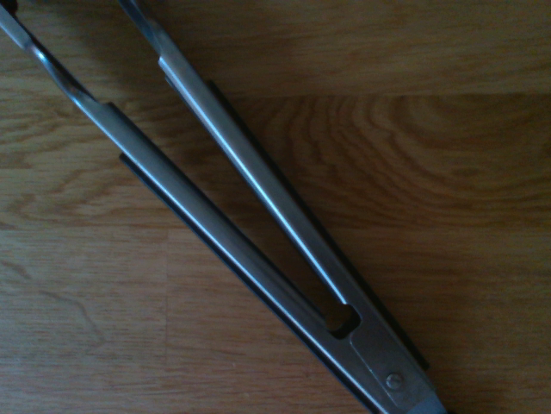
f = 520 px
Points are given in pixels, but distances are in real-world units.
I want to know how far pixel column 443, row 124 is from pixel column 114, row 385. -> About 166 mm
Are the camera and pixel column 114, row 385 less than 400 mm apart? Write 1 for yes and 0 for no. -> 1
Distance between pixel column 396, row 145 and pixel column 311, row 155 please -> About 34 mm
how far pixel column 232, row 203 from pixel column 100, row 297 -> About 64 mm
